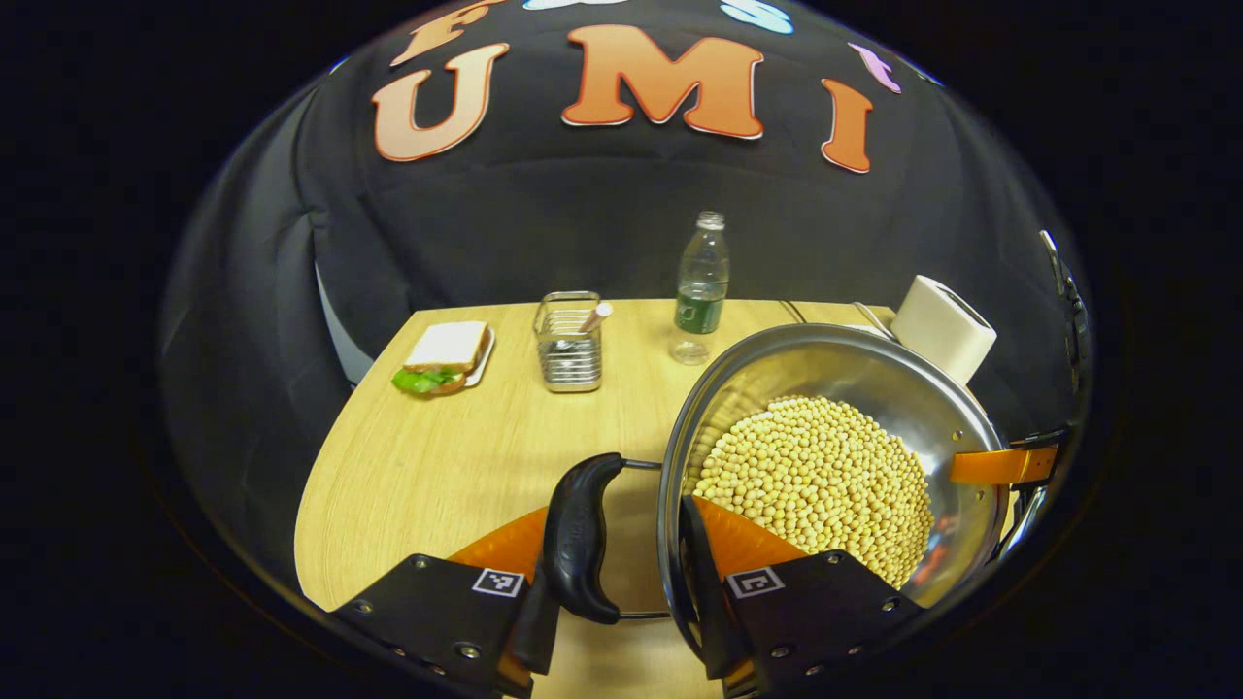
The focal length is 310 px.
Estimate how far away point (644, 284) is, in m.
0.650
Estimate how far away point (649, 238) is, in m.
0.576
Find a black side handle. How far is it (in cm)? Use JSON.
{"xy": [576, 508], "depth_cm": 10.4}
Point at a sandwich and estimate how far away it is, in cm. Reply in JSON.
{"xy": [447, 352], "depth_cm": 37.8}
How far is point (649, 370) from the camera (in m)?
0.428
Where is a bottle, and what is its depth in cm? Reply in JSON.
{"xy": [705, 258], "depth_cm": 34.3}
